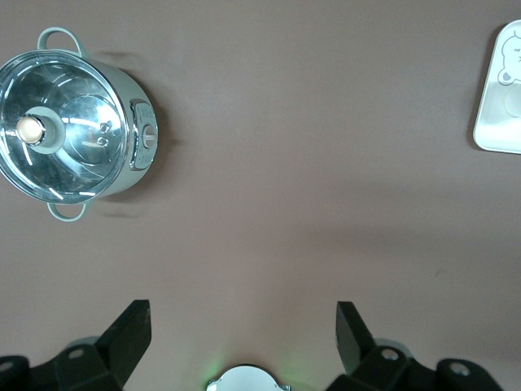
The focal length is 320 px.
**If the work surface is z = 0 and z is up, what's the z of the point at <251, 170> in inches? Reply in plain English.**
Its height is 0.0 in.

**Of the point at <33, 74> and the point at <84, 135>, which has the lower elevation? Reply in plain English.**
It's the point at <84, 135>.

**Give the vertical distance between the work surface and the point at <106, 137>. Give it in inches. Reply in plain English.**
It's 2.3 in up.

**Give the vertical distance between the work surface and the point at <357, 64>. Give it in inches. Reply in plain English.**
Its height is 0.0 in.

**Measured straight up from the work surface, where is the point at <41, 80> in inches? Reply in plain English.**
Its height is 3.7 in.

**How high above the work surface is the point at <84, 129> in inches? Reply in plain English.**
It's 2.1 in up.

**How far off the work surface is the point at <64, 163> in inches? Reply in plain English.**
It's 3.8 in up.

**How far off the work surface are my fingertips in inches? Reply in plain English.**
The tips are 18.7 in up.

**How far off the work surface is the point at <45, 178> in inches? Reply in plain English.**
Its height is 4.9 in.

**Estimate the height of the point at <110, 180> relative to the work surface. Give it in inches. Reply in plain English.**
Its height is 5.2 in.

